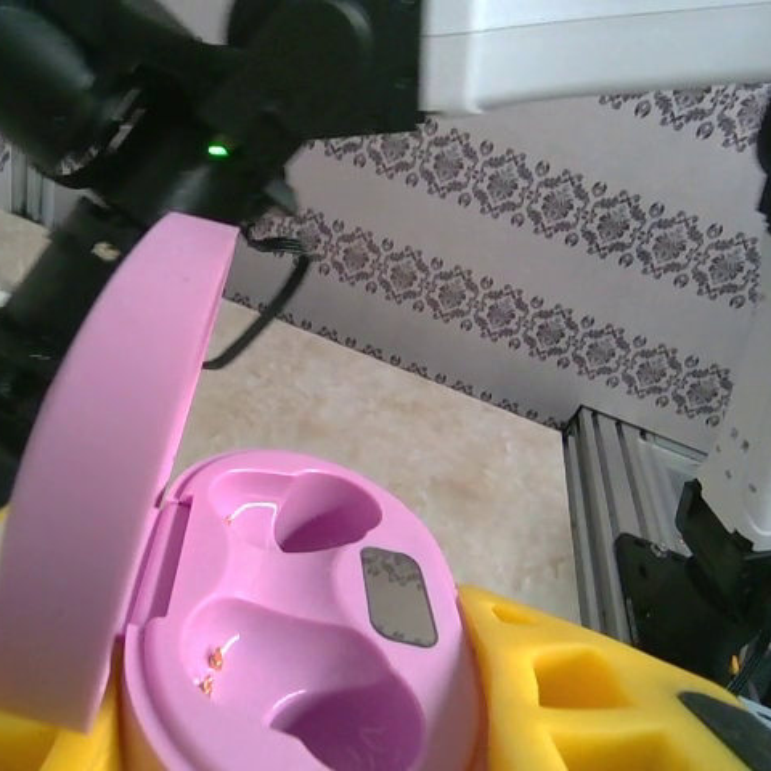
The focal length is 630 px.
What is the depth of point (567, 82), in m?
0.21
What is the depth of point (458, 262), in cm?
70.4
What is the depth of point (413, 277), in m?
0.73
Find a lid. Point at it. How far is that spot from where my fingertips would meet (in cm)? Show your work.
Where the fingertips would meet: pixel (306, 621), depth ≈ 9.4 cm
Lid: pixel (103, 482), depth ≈ 5.4 cm
Ahead = object depth − fingertip depth = 5.4 − 9.4 = -4.0 cm
Right of the fingertips ≈ -1.8 cm
Down from the fingertips ≈ -2.6 cm
Total distance = √(ahead² + right² + down²) = √((-4.0)² + (-1.8)² + (-2.6)²) = 5.1 cm
